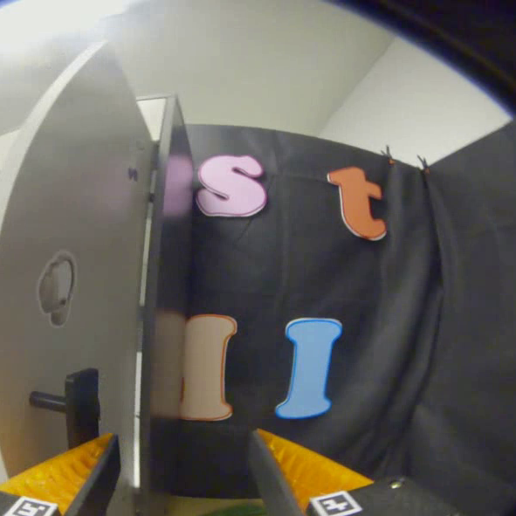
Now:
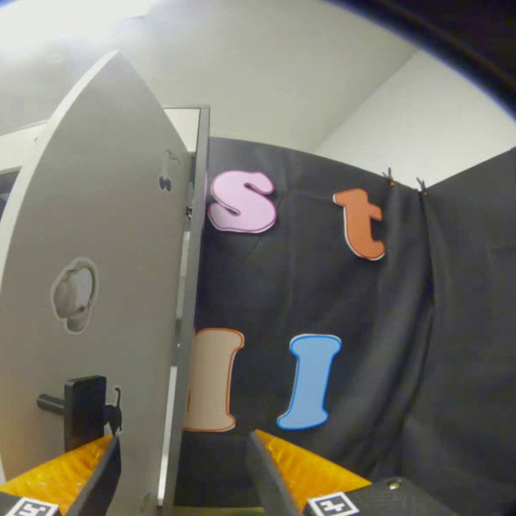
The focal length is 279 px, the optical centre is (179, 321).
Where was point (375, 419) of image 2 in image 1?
[382, 408]
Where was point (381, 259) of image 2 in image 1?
[382, 239]
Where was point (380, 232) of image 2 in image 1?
[380, 211]
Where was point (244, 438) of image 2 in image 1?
[243, 432]
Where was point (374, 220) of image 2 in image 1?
[373, 199]
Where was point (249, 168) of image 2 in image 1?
[237, 152]
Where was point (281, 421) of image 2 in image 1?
[280, 409]
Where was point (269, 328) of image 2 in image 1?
[263, 314]
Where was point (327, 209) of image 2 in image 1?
[322, 190]
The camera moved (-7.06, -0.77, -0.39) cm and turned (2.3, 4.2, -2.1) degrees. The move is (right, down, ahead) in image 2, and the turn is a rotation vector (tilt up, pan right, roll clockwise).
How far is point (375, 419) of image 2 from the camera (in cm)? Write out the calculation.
In image 1: (382, 408)
Lens distortion: too large to triangulate
Depth by eye ≈ 67.0 cm
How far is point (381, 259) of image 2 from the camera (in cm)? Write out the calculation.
In image 1: (382, 239)
Lens distortion: too large to triangulate
Depth by eye ≈ 68.2 cm
